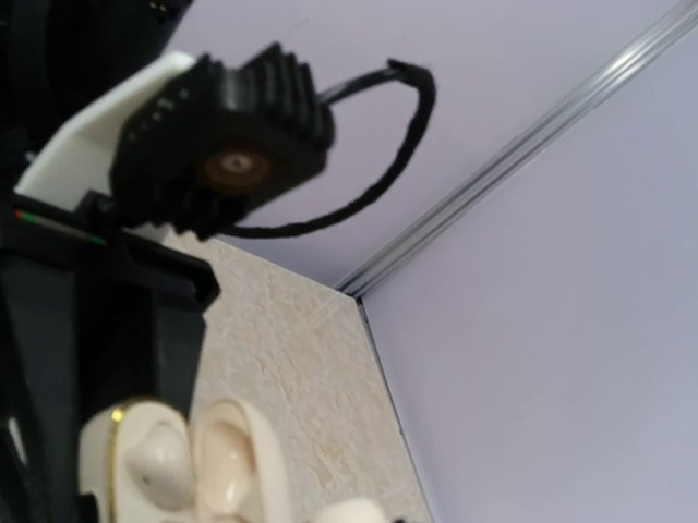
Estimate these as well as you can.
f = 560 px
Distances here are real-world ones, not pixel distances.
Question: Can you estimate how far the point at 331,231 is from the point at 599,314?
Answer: 43.4 centimeters.

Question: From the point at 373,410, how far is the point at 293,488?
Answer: 23.3 centimeters.

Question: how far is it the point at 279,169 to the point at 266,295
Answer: 65.6 centimeters.

